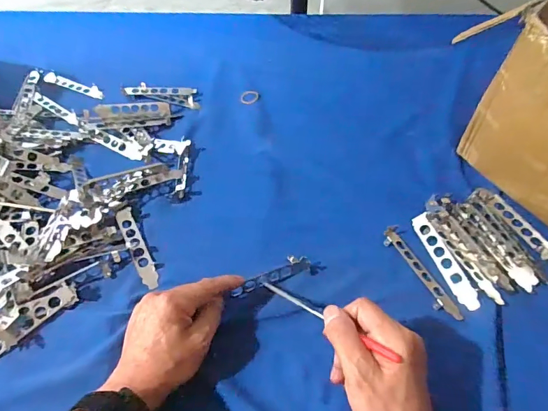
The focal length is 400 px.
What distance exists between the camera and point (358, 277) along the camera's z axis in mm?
460

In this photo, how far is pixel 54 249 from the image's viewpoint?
1.510 feet

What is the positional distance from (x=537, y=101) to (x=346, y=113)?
0.263 meters

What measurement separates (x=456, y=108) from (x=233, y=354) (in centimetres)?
49.3

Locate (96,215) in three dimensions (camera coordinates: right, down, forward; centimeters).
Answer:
(-22.1, 1.3, 49.5)

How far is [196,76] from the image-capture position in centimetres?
72.4

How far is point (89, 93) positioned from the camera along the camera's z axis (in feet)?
2.250

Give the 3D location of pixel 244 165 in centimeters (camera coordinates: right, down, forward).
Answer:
(-4.3, -5.7, 57.2)

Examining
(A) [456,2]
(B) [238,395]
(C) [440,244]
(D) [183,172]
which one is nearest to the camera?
(B) [238,395]

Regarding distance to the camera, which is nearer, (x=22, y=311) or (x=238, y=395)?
(x=238, y=395)

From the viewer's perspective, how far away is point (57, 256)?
45.7 cm

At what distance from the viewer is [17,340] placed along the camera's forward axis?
40.1cm

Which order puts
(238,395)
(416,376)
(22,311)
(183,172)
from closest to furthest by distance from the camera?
(416,376), (238,395), (22,311), (183,172)

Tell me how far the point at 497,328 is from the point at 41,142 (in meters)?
0.630

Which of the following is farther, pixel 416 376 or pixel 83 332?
pixel 83 332

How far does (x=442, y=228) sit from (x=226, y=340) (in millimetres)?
291

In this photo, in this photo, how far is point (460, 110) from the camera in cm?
62.8

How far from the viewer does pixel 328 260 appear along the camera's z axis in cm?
47.7

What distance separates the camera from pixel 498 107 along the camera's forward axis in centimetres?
48.9

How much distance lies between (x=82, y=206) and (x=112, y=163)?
102mm

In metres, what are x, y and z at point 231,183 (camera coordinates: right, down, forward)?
(-0.059, -0.030, 0.551)

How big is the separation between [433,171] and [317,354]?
0.309 m

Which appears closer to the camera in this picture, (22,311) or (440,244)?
(22,311)
